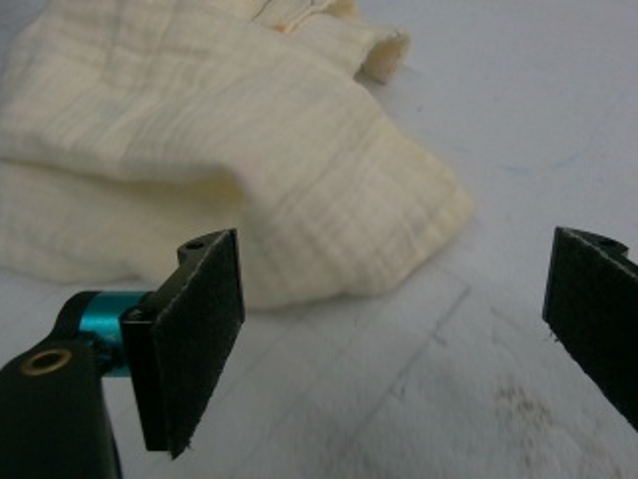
Is the camera more than 20 centimeters away from the spot at column 56, row 236? Answer in JSON.
Answer:
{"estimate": false}
Is the camera more than 8 centimeters away from the spot at column 146, row 194? Answer in JSON.
Answer:
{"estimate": true}
Is the camera more than 33 centimeters away from the spot at column 268, row 354? Answer in JSON.
Answer:
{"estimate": false}
Is the camera more than 20 centimeters away from the spot at column 409, row 282? Answer in JSON.
Answer:
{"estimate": false}
Is the camera more than 8 centimeters away from the spot at column 304, row 166? Answer in JSON.
Answer:
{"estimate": true}
